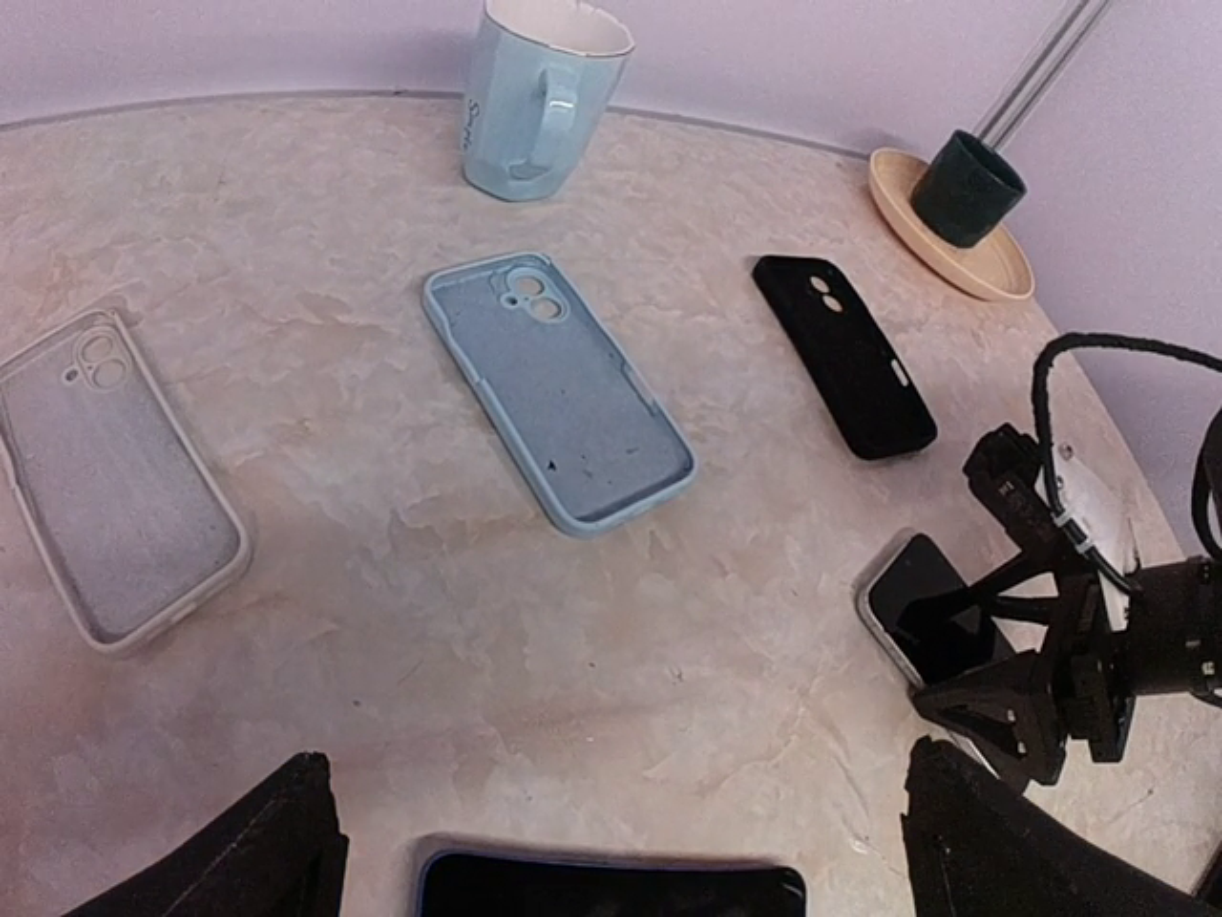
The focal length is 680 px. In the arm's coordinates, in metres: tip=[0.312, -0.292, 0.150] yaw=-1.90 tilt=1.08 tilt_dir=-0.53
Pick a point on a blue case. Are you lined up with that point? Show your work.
Blue case: pixel (556, 409)
Spot straight below the gripper: (477, 828)
Offset right in the picture ≈ 0.023 m
Offset up in the picture ≈ 0.180 m
Picture right, in the arm's axes = (cos(yaw), sin(yaw)) = (cos(-1.90), sin(-1.90)) = (-0.323, -0.946)
Picture up, in the arm's axes = (-sin(yaw), cos(yaw)) = (0.946, -0.323)
Move = offset right × picture right + offset up × picture up = 0.023 × (-0.323, -0.946) + 0.180 × (0.946, -0.323) = (0.163, -0.080) m
Target = tip + move = (0.312, -0.292) + (0.163, -0.080) = (0.475, -0.372) m
Length of the move = √(0.163² + (-0.080)²) = 0.182 m
Lined up (within 0.02 m)? 0.182 ≥ 0.02, so no
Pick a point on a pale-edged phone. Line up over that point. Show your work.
Pale-edged phone: pixel (913, 593)
Spot straight below the gripper: (477, 828)
Offset right in the picture ≈ 0.213 m
Offset up in the picture ≈ 0.109 m
Picture right, in the arm's axes = (cos(yaw), sin(yaw)) = (cos(-1.90), sin(-1.90)) = (-0.323, -0.946)
Picture up, in the arm's axes = (-sin(yaw), cos(yaw)) = (0.946, -0.323)
Move = offset right × picture right + offset up × picture up = 0.213 × (-0.323, -0.946) + 0.109 × (0.946, -0.323) = (0.034, -0.237) m
Target = tip + move = (0.312, -0.292) + (0.034, -0.237) = (0.346, -0.529) m
Length of the move = √(0.034² + (-0.237)²) = 0.239 m
Already lined up (within 0.02 m)? 0.239 ≥ 0.02, so no
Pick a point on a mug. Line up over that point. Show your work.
Mug: pixel (543, 96)
Spot straight below the gripper: (477, 828)
Offset right in the picture ≈ -0.015 m, ignoring height (the point only appears right of the landing spot because of the viewpoint)
Offset up in the picture ≈ 0.307 m
Picture right, in the arm's axes = (cos(yaw), sin(yaw)) = (cos(-1.90), sin(-1.90)) = (-0.323, -0.946)
Picture up, in the arm's axes = (-sin(yaw), cos(yaw)) = (0.946, -0.323)
Move = offset right × picture right + offset up × picture up = -0.015 × (-0.323, -0.946) + 0.307 × (0.946, -0.323) = (0.295, -0.085) m
Target = tip + move = (0.312, -0.292) + (0.295, -0.085) = (0.607, -0.377) m
Length of the move = √(0.295² + (-0.085)²) = 0.307 m
Already lined up (within 0.02 m)? 0.307 ≥ 0.02, so no
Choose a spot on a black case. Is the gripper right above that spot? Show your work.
Black case: pixel (844, 354)
Spot straight below the gripper: (477, 828)
Offset right in the picture ≈ 0.205 m
Offset up in the picture ≈ 0.267 m
Picture right, in the arm's axes = (cos(yaw), sin(yaw)) = (cos(-1.90), sin(-1.90)) = (-0.323, -0.946)
Picture up, in the arm's axes = (-sin(yaw), cos(yaw)) = (0.946, -0.323)
Move = offset right × picture right + offset up × picture up = 0.205 × (-0.323, -0.946) + 0.267 × (0.946, -0.323) = (0.186, -0.280) m
Target = tip + move = (0.312, -0.292) + (0.186, -0.280) = (0.498, -0.572) m
Length of the move = √(0.186² + (-0.280)²) = 0.336 m
Lined up (within 0.02 m)? 0.336 ≥ 0.02, so no
